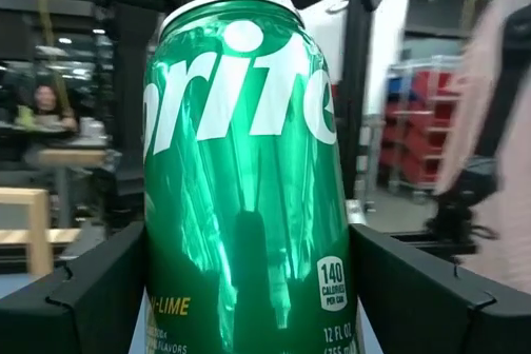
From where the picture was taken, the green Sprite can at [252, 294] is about 0.085 meters away.
